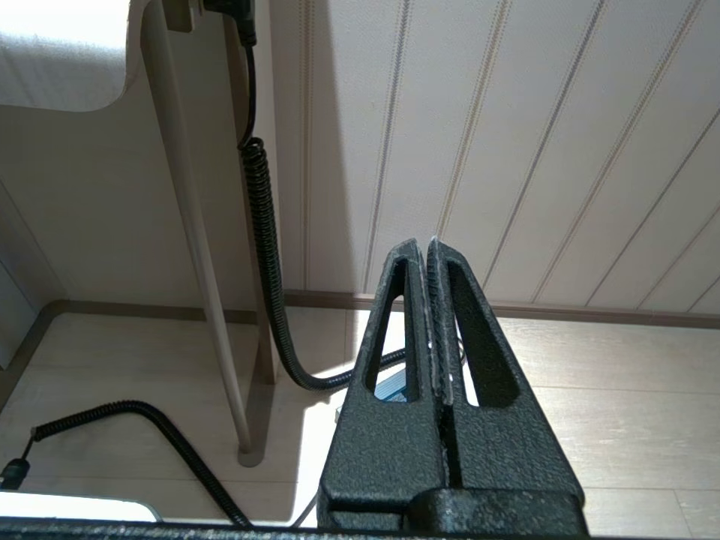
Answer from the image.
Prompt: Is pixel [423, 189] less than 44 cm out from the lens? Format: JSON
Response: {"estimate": false}

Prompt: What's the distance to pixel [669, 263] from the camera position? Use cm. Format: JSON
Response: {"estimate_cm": 97.4}

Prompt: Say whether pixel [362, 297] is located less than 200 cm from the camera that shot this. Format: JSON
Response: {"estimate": true}

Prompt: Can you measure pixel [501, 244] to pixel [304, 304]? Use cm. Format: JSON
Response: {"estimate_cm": 42.4}

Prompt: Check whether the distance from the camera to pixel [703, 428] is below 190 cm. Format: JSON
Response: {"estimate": true}

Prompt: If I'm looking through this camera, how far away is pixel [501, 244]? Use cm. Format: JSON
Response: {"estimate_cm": 93.7}

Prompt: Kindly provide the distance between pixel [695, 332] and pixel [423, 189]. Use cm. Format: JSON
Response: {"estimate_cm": 74.5}

